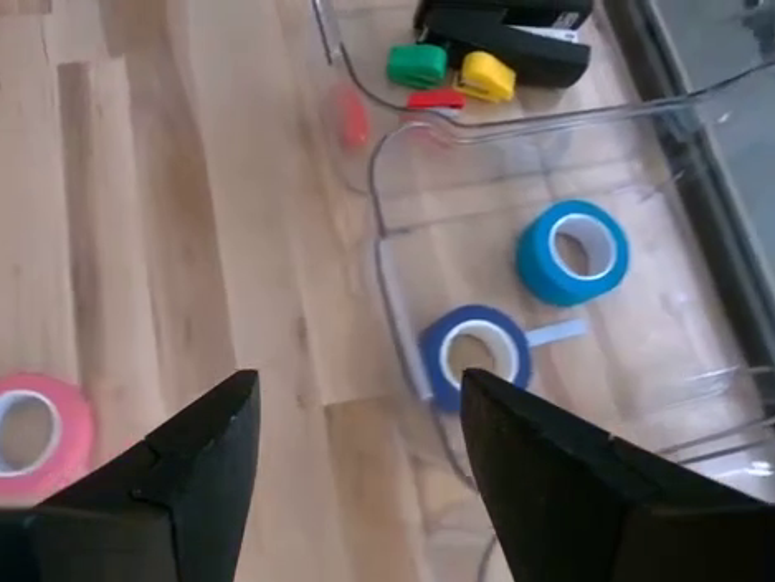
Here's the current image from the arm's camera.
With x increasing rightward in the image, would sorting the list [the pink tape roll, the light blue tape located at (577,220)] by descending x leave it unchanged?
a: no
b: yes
a
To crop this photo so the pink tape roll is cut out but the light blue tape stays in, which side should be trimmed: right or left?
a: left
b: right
a
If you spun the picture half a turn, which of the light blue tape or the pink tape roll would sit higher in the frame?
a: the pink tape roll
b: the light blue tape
a
